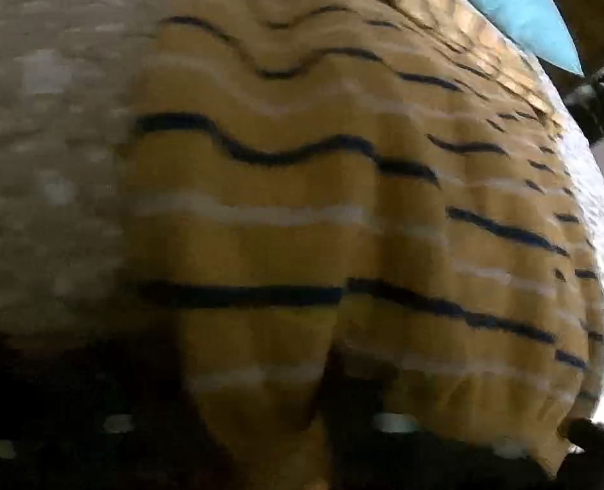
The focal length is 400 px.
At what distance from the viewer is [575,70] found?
565mm

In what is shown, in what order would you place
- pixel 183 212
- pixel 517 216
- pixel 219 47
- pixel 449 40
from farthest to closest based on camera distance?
pixel 449 40 → pixel 517 216 → pixel 219 47 → pixel 183 212

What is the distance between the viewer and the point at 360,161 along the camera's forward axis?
0.101 meters

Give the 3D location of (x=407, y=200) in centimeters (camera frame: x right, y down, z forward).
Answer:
(3.0, -1.3, 10.8)

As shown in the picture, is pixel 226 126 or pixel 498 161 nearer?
pixel 226 126

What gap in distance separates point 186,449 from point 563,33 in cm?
83.1

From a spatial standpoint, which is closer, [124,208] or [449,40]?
[124,208]

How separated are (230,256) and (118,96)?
0.187 ft

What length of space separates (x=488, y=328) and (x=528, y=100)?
1.000 ft

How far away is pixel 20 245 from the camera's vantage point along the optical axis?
0.077 meters

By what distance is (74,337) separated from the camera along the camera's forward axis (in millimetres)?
82

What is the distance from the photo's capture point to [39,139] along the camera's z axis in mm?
81

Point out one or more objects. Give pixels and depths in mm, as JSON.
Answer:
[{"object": "yellow garment", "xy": [323, 200], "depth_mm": 95}]

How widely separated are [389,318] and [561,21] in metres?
0.794

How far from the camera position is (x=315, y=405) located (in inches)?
3.49

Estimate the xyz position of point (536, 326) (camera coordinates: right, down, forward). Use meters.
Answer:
(0.101, 0.034, 0.144)

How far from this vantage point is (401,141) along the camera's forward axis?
0.111 m

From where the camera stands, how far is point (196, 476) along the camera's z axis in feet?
0.259
